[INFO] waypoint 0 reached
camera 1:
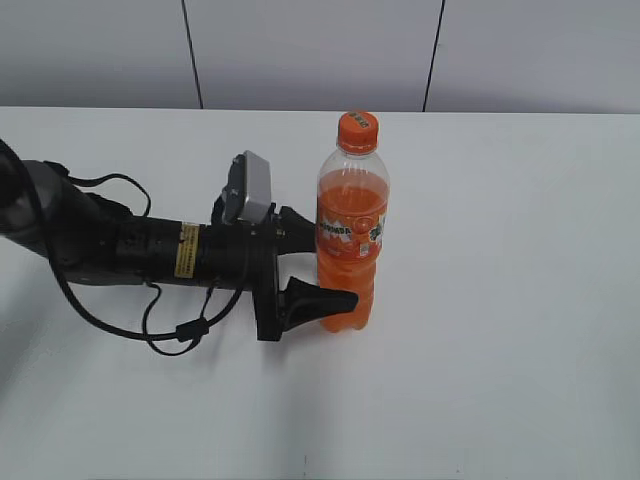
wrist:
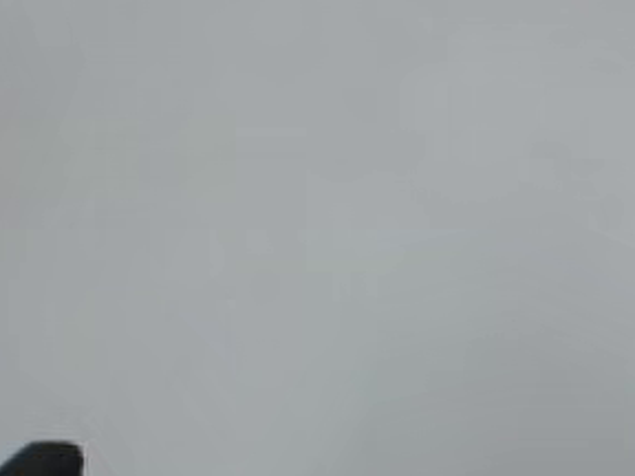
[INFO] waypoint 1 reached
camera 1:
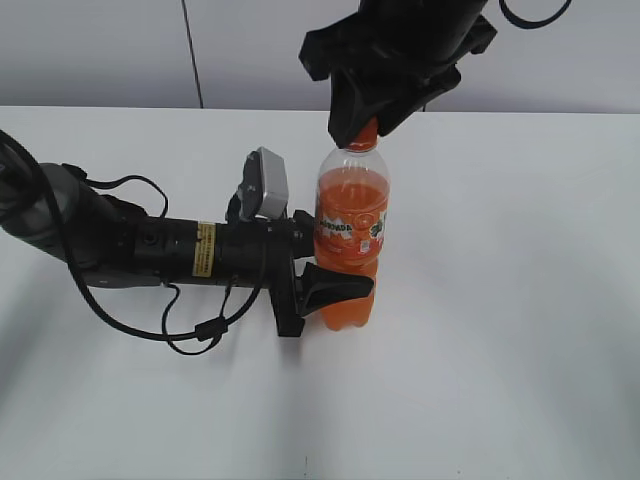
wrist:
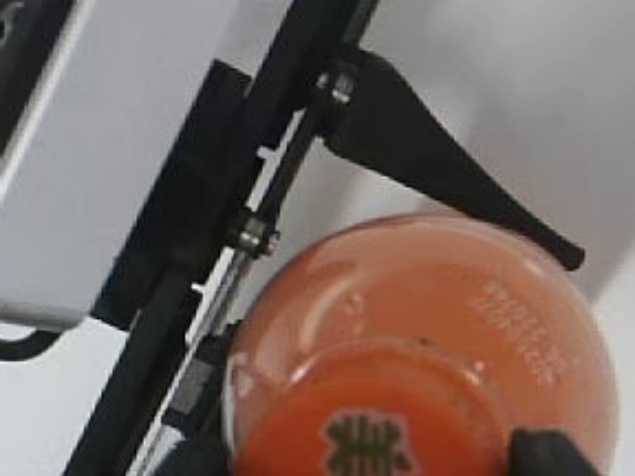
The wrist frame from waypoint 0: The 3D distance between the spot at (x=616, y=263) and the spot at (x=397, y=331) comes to 9 centimetres.
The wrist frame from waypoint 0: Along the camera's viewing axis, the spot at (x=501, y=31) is 52 centimetres out.
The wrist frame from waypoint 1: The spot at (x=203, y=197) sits 23 centimetres from the camera.
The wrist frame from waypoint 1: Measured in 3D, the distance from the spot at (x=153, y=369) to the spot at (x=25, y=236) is 9 centimetres.
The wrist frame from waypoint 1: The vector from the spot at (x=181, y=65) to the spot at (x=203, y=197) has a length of 6 centimetres.
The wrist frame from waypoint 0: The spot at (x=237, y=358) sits 41 centimetres from the camera.
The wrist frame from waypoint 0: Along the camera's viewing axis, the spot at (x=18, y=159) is 48 centimetres out.
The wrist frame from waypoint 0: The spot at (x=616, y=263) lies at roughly 43 centimetres from the camera.
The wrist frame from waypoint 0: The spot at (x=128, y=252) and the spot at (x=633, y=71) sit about 24 centimetres from each other.
